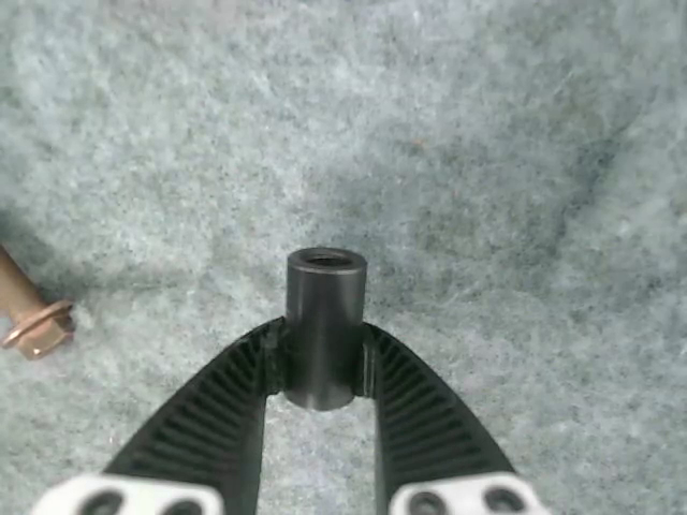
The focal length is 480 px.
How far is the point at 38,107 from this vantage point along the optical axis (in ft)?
0.431

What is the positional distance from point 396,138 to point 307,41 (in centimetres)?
3.4

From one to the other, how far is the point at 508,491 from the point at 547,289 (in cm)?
7.5

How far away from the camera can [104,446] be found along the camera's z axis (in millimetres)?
155

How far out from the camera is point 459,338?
0.142 meters

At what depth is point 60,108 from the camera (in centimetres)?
13.1

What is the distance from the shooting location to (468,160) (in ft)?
0.428

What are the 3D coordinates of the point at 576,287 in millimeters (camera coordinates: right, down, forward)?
(63, 8, 137)

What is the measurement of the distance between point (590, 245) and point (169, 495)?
118mm

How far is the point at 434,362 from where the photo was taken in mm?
144

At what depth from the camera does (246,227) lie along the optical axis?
0.452ft

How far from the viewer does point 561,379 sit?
143 millimetres

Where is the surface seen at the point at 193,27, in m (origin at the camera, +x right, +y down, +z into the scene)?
(-0.041, -0.059, 0.125)

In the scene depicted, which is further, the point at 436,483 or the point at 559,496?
the point at 559,496

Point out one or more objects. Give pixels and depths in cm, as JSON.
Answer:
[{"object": "black sleeve", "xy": [324, 295], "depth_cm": 11.0}]

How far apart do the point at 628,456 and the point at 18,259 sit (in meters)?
0.192

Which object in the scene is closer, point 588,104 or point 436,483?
point 436,483

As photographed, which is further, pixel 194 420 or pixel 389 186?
pixel 389 186
